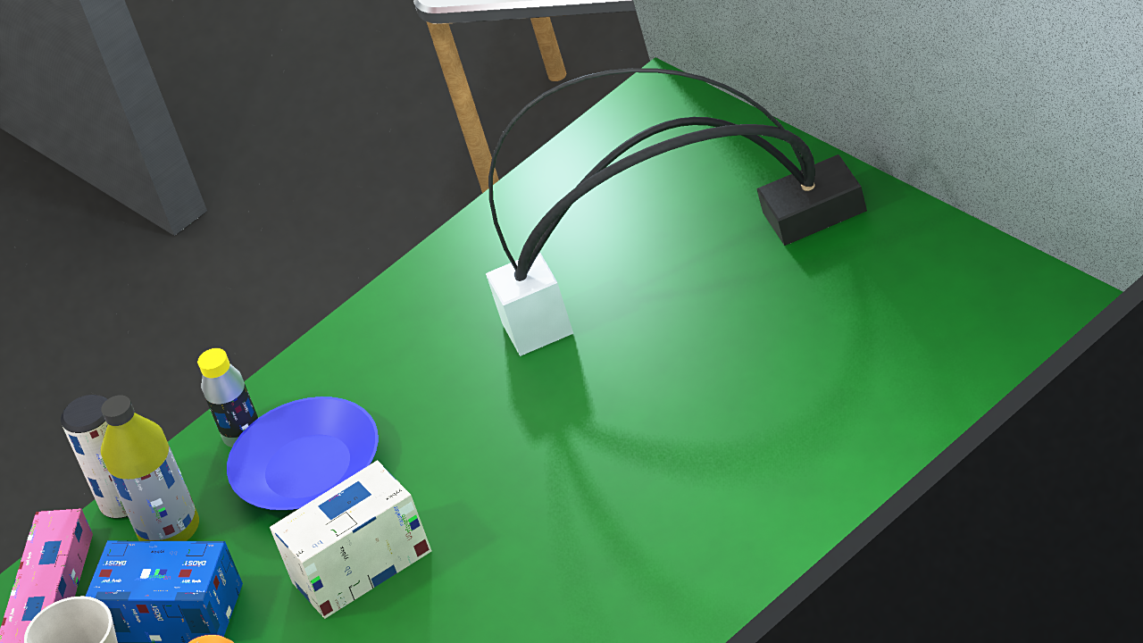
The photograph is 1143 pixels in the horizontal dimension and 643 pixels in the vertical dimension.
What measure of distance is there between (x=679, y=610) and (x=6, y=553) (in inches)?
73.91

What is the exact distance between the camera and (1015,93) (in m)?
3.752

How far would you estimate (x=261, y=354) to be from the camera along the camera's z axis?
5.490 meters

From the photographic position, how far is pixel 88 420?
3841 millimetres

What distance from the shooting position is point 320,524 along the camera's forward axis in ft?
12.237

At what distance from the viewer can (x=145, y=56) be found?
18.197 ft

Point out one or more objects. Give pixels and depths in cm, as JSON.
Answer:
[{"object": "box", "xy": [351, 538], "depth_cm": 371.8}]

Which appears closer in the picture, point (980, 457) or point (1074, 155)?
point (980, 457)

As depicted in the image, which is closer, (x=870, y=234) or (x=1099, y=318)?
(x=1099, y=318)

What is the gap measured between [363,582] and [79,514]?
32.7 cm

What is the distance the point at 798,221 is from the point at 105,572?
31.60 inches

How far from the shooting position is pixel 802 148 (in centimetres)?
392.2

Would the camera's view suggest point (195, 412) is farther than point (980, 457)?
Yes

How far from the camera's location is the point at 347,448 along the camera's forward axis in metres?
3.916

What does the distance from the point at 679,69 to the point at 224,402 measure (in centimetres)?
68.0

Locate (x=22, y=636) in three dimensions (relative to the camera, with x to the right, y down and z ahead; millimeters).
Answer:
(-539, 309, 3775)

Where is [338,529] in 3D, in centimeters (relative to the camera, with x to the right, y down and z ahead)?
(-22.5, 20.1, 371.9)

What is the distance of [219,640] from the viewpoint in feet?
12.062
